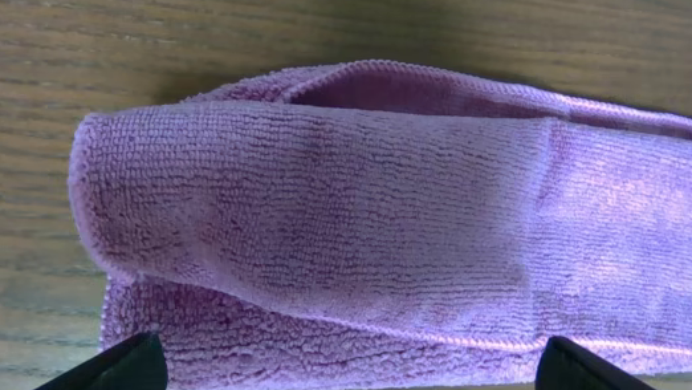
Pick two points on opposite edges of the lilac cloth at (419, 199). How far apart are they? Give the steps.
Actual size ~ 11.2 cm
Edges: (415, 66), (426, 383)
Size in the image = sqrt((426 - 415)**2 + (383 - 66)**2) = 317 px
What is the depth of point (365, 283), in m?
0.13
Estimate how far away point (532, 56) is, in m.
0.18
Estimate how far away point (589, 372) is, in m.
0.08
